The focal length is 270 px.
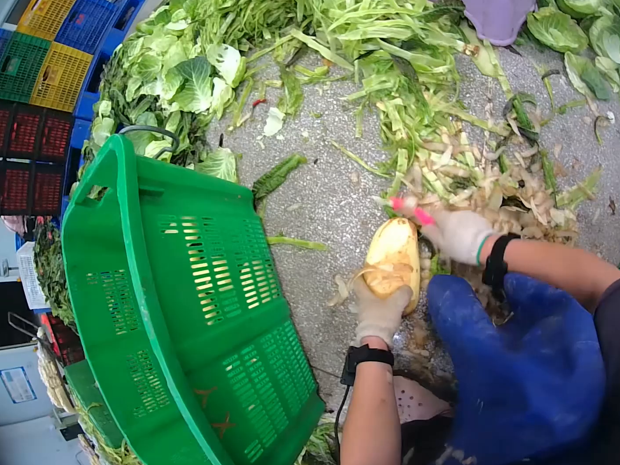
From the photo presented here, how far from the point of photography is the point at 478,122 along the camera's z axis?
1.376 ft

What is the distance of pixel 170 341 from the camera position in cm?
27.7

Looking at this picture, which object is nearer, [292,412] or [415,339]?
[292,412]

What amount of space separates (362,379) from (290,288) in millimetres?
303

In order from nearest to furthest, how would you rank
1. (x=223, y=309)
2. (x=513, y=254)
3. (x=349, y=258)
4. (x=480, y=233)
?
(x=513, y=254), (x=480, y=233), (x=223, y=309), (x=349, y=258)

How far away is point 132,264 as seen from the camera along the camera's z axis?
10.80 inches

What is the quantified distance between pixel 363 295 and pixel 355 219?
16.1 centimetres

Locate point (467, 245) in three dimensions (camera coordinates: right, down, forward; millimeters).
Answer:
(235, 21, 354)

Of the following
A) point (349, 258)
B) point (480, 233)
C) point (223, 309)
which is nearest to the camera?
point (480, 233)

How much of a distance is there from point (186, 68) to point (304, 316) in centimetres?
77.7

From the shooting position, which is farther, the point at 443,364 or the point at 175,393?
the point at 443,364

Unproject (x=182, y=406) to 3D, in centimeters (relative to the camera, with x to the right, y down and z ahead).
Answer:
(-16.0, 21.4, 25.4)

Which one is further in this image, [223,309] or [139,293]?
[223,309]

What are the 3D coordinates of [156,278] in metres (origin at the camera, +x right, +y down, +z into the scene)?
(-0.192, 0.059, 0.295)

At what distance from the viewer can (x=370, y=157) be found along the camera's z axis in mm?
520

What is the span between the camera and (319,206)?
57.0 centimetres

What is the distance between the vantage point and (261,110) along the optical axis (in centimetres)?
63.0

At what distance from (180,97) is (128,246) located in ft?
2.00

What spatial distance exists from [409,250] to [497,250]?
156mm

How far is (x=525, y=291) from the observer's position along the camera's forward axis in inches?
9.17

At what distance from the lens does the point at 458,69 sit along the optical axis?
1.392ft

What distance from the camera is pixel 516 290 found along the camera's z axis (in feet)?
0.84

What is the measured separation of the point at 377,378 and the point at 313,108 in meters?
0.55
